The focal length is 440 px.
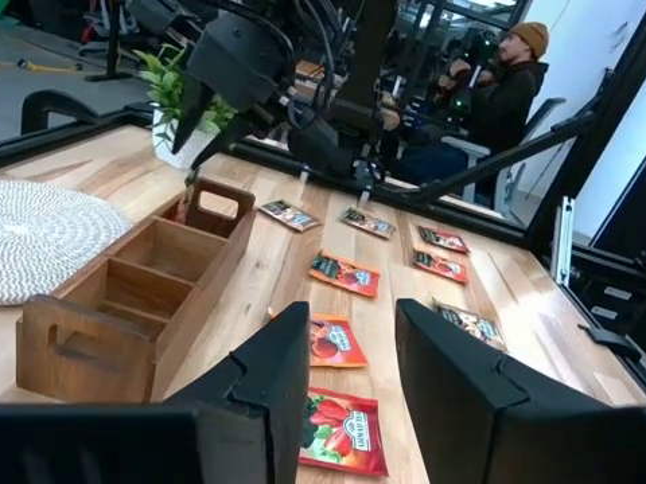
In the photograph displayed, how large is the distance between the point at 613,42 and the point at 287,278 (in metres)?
3.908

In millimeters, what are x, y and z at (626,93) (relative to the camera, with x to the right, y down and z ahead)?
(467, -229, 674)

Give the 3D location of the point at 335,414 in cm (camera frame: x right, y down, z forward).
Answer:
(0.9, 12.0, 30.0)

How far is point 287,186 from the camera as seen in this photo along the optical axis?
68.9cm

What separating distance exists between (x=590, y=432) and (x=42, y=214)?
45.9cm

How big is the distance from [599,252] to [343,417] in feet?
2.336

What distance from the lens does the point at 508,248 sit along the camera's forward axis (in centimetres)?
75.2

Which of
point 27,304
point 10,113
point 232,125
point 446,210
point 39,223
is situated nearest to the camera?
point 27,304

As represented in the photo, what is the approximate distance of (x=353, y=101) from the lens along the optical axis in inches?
24.80

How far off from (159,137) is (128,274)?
0.359 m

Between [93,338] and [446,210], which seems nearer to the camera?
[93,338]

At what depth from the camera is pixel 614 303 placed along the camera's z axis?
79.5 centimetres

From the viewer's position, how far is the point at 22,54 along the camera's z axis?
150.62 inches

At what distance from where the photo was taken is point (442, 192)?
29.56 inches

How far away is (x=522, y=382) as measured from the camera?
0.212ft

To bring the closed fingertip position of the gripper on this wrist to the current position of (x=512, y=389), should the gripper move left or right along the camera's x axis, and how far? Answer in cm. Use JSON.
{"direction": "right", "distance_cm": 1.9}

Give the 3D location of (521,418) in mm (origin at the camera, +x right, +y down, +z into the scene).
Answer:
(25, 22, 54)

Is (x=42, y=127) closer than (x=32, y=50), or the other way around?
(x=42, y=127)

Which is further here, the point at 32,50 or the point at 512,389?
the point at 32,50

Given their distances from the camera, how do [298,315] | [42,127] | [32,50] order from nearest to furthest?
[298,315] < [42,127] < [32,50]

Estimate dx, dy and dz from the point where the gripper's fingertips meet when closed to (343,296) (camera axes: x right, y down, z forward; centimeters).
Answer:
(1.3, 3.6, 33.9)

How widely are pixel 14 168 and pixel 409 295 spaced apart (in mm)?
462

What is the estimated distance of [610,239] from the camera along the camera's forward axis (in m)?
1.660

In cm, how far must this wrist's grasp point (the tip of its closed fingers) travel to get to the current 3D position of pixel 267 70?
21.5

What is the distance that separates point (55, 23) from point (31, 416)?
16.800 ft

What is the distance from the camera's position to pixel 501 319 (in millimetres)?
509

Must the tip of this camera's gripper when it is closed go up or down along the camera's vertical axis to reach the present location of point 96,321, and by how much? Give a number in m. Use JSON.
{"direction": "down", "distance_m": 0.021}
